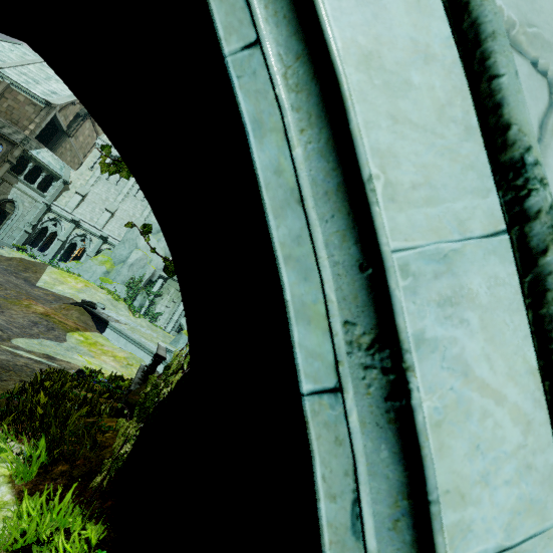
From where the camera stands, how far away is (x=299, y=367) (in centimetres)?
59

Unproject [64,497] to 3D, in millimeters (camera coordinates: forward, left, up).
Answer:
(3627, 2446, -2546)

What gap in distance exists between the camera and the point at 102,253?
3396 cm

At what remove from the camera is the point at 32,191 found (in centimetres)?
3185

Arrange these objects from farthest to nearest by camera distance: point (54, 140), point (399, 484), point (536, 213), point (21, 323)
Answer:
point (54, 140), point (21, 323), point (536, 213), point (399, 484)

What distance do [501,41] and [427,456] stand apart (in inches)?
29.2

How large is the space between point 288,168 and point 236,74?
21cm

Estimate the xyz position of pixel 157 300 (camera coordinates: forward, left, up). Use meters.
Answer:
(35.66, 13.49, -2.71)

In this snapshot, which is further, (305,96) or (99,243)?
(99,243)

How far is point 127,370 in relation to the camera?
1407 centimetres

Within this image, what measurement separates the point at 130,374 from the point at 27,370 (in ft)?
18.0

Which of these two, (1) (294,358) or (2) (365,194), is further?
(1) (294,358)

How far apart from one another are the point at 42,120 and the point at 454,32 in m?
42.4

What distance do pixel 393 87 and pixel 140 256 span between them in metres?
35.6

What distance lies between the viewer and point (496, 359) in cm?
59

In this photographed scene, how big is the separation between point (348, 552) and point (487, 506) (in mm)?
246

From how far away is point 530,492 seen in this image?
1.92 ft

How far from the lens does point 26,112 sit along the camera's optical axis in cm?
3139

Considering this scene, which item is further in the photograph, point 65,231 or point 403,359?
point 65,231

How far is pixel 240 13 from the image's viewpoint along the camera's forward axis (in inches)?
24.1

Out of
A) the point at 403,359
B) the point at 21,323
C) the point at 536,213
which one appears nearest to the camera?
the point at 403,359

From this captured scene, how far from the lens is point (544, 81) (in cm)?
76

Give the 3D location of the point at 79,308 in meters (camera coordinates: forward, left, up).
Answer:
(18.92, 11.89, -1.94)
